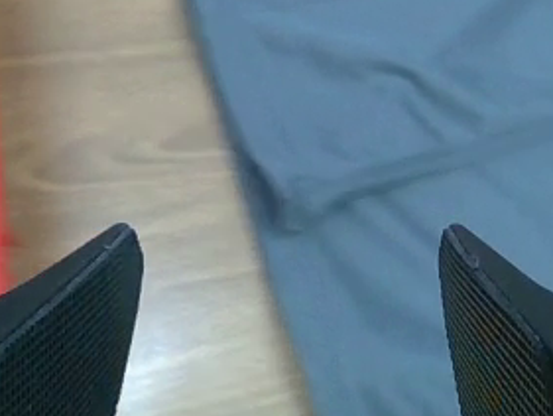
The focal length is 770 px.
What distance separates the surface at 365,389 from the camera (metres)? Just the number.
0.335
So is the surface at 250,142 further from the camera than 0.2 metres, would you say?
yes
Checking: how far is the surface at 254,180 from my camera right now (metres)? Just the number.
0.355
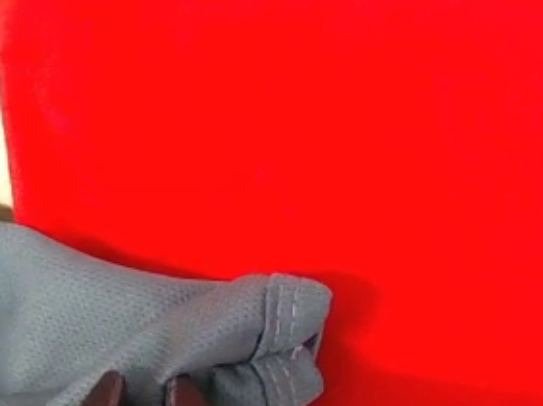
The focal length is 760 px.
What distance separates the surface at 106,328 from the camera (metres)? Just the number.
0.167
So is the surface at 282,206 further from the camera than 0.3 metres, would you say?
no
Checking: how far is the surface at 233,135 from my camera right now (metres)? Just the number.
0.175
